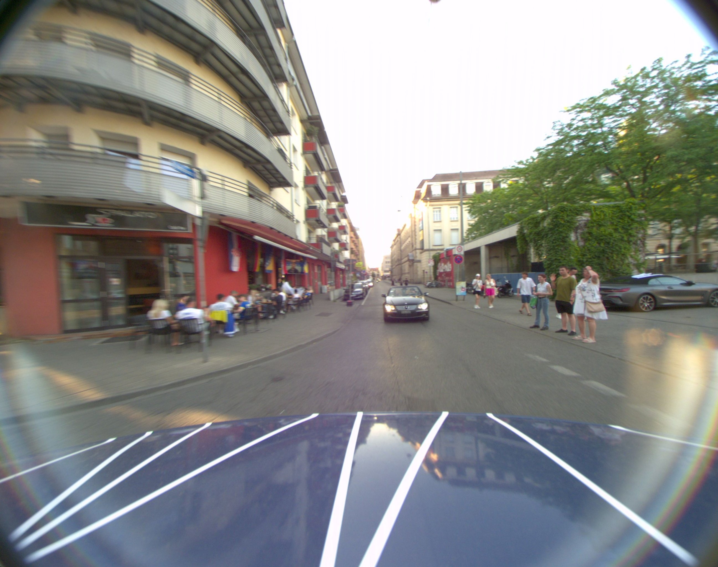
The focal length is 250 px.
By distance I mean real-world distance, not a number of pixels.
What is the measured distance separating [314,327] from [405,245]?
71922mm

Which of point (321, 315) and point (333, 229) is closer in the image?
point (321, 315)

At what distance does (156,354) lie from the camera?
20.4 feet

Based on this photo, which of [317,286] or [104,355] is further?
[317,286]

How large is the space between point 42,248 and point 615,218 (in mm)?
22930

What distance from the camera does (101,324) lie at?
7843mm

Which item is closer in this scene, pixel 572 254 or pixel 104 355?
pixel 104 355

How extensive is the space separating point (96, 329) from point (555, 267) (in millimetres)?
19522

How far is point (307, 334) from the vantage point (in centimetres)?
831

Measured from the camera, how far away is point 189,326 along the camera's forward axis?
18.5ft

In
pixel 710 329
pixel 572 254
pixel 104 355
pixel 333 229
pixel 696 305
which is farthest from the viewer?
pixel 333 229

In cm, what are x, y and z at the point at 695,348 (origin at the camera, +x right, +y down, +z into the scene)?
(729, 135, 548)

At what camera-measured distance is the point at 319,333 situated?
844 centimetres

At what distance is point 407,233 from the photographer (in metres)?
75.9

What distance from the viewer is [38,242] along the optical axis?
287 inches

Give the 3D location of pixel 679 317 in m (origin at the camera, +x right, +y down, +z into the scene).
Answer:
(10.99, 1.07, 8.69)

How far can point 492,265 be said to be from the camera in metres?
22.8

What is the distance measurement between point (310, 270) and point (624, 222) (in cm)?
2048

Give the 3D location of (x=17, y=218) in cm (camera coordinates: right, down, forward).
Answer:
(-967, -191, 710)

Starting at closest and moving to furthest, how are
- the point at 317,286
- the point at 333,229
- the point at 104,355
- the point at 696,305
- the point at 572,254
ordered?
the point at 104,355 < the point at 696,305 < the point at 572,254 < the point at 317,286 < the point at 333,229

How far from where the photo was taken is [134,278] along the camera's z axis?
14.7 metres

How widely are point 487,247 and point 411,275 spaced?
3978cm

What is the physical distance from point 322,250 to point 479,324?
15.2 m
